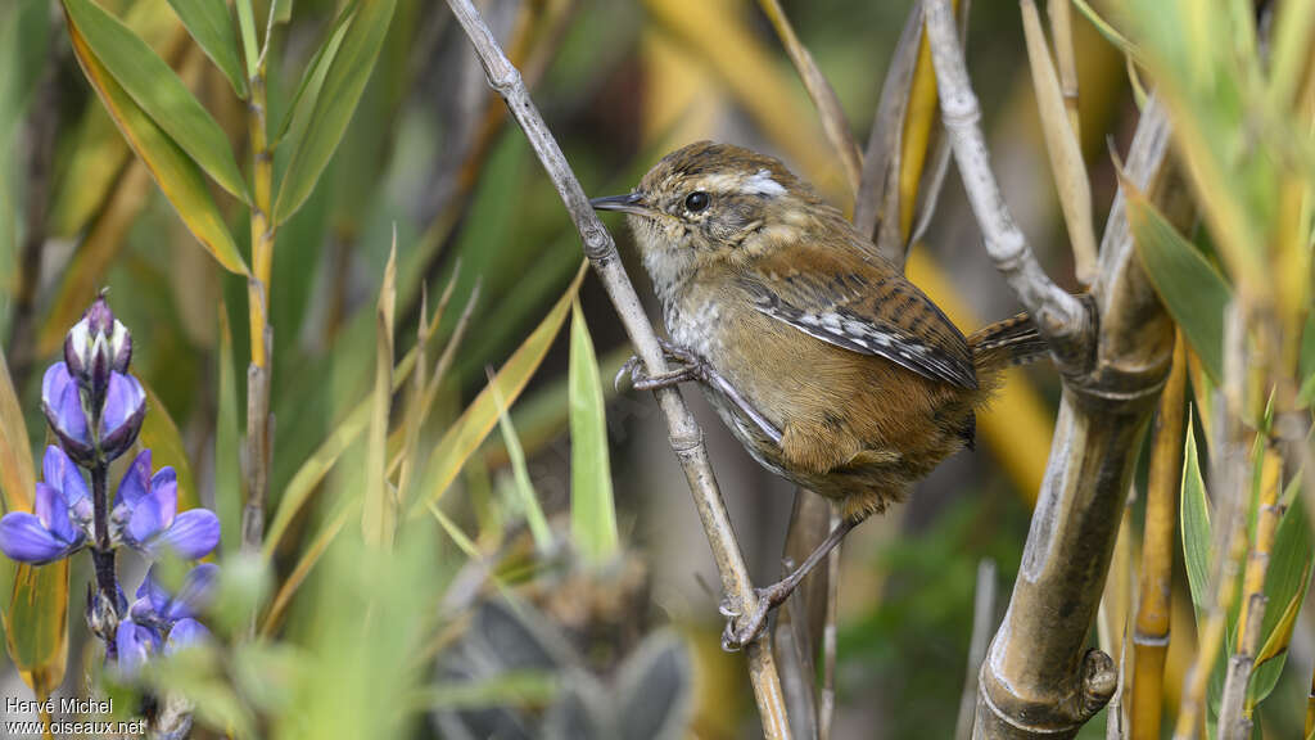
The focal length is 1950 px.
camera depth of the bamboo stalk at column 1085, row 432 ... 16 inches
depth to the yellow bamboo stem at column 1157, row 553 ... 18 inches
depth reading for the surface at column 798, row 294 ... 26 inches
the surface at column 1165, row 8 depth (from camera) ... 13 inches
